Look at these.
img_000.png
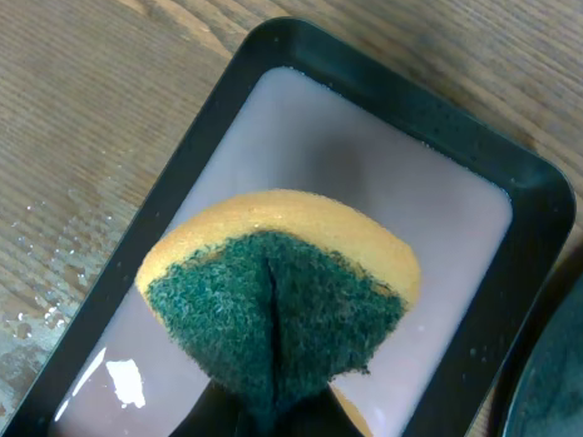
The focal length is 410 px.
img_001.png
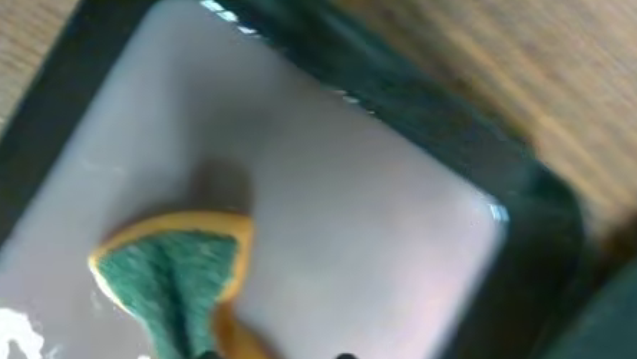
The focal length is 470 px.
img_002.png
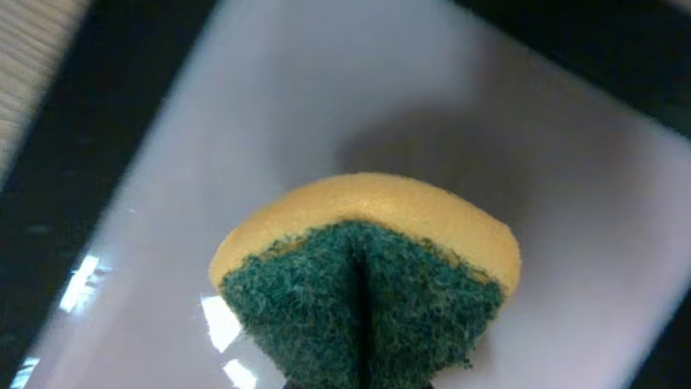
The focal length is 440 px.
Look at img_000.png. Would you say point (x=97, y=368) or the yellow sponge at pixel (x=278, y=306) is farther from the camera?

point (x=97, y=368)

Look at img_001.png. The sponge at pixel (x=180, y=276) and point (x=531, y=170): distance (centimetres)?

12.9 cm

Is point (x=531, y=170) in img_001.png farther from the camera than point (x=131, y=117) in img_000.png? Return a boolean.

false

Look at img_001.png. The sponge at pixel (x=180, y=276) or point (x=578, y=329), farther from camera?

point (x=578, y=329)

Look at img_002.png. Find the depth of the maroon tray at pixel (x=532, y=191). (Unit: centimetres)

13.4 cm

